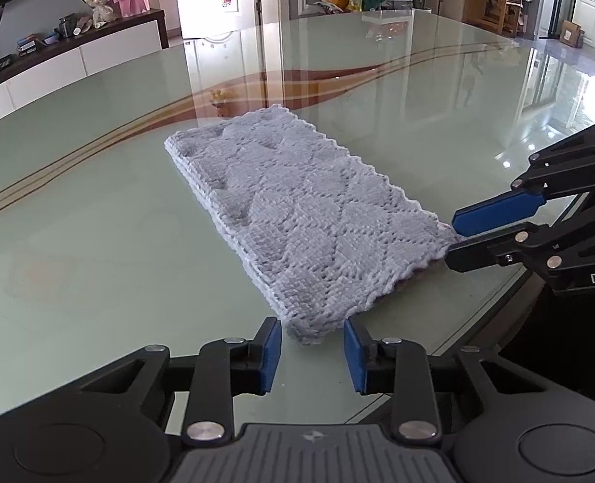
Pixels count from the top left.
Compare the depth of the grey-lilac towel at (304, 216) and the point at (137, 47); which is closer to the camera?
grey-lilac towel at (304, 216)
What's the camera's distance to the point at (537, 72) in mm?
507
Which of these is closer to the viewer: the point at (73, 47) or the point at (380, 169)?
point at (380, 169)
Can you tell if the point at (16, 242) is more than 400 millimetres away from the camera? True or false?
false
Which is at less depth: the point at (231, 345) or the point at (424, 219)?
point at (231, 345)
